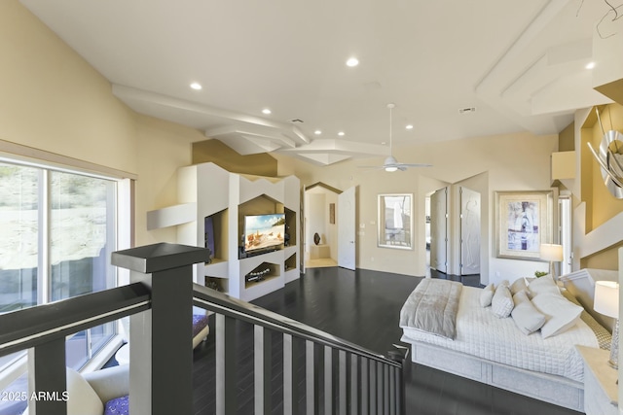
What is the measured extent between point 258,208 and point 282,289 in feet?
6.05

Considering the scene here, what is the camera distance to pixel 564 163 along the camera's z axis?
159 inches

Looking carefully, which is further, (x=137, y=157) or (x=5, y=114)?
(x=137, y=157)

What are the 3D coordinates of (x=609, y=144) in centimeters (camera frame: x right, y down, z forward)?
(321, -68, 289)

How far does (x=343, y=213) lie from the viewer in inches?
310

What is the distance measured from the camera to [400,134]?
5.69 m

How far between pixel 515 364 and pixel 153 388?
10.8ft

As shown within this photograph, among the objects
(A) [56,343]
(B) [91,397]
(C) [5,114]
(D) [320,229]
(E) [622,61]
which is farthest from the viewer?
(D) [320,229]

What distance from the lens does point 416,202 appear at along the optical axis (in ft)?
21.6

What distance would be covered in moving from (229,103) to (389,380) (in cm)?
381

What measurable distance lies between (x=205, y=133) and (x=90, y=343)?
357cm

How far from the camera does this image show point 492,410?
2.46 m

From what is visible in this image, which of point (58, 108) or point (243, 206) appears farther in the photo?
point (243, 206)

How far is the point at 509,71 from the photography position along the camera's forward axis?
2818 millimetres

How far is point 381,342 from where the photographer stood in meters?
3.58

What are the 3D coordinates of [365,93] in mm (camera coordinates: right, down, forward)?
(722, -1522, 3590)

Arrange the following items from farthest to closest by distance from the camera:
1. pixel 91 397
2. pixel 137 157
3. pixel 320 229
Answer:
pixel 320 229 → pixel 137 157 → pixel 91 397

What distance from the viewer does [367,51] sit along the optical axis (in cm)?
262

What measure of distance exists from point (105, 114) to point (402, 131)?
4.86 m

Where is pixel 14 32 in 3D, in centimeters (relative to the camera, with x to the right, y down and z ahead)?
(-211, -124, 191)

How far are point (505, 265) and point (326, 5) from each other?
5919 millimetres

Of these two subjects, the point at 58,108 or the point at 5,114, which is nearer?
the point at 5,114

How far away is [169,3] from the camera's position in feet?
6.54
